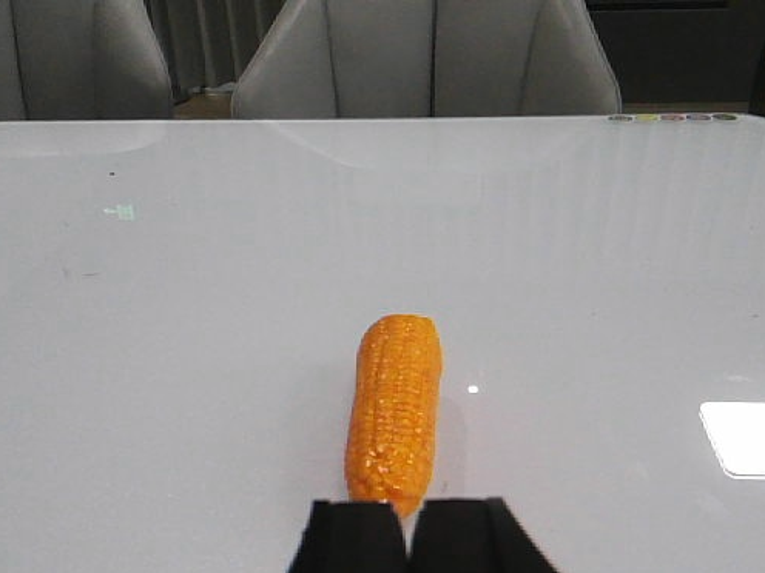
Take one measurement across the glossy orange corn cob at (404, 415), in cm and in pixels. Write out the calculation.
True size ≈ 4.0 cm
Edges: (352, 409), (437, 420)
Apparent size = √((437 - 352)² + (420 - 409)²) = 86 px
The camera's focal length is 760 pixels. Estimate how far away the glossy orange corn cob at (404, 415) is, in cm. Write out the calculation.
Depth = focal length · true size / apparent size = 760 · 4.0 / 86 = 35.3 cm
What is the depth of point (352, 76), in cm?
98.6
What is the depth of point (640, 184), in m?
0.68
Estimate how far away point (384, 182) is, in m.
0.70
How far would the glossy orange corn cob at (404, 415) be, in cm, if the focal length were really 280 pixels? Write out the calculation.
Depth = focal length · true size / apparent size = 280 · 4.0 / 86 = 13.0 cm
